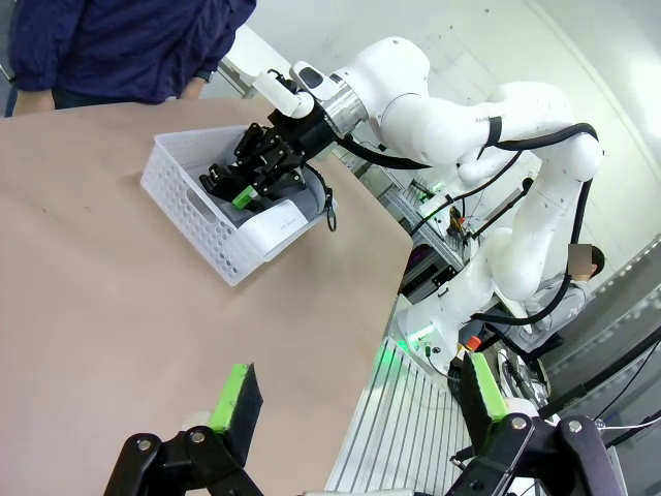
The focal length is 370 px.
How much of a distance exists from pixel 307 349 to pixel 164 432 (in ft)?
0.788

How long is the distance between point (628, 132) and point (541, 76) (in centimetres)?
87.0

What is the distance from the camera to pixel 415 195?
6.656ft

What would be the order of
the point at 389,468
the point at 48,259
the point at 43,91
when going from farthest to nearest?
the point at 389,468 → the point at 43,91 → the point at 48,259

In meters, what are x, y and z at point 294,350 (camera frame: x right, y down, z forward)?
(-0.046, 0.127, 0.477)

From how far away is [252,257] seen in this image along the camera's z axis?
0.433 metres

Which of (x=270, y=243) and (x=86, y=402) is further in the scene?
(x=270, y=243)

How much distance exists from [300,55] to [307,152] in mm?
2744

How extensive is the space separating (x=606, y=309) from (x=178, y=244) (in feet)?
10.641

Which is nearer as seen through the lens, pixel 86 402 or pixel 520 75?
pixel 86 402

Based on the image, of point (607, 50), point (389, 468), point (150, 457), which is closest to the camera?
point (150, 457)

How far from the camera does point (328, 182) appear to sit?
93.0 cm

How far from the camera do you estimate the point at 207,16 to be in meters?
0.544

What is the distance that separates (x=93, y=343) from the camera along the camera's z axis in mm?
290

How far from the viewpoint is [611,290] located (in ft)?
8.242

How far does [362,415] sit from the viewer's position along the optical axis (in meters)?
0.675

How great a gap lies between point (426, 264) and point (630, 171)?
2.032 m

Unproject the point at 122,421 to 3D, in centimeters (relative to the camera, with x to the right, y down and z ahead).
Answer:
(-17.9, 14.4, 26.6)

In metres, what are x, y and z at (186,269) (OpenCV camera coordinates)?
(-0.175, 0.019, 0.433)

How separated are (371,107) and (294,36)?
2.645 metres

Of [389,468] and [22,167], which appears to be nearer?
[22,167]

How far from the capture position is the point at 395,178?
6.299 feet

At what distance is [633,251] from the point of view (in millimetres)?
2484
